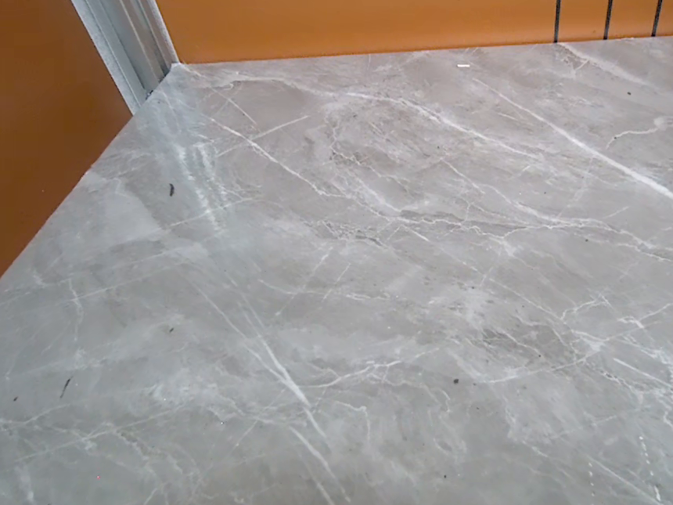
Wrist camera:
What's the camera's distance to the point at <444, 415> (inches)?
7.5 in.

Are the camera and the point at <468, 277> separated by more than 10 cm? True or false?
True.

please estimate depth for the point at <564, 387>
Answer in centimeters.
18.6 cm.

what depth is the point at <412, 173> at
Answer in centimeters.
29.9 cm.

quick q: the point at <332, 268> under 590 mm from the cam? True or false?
True.

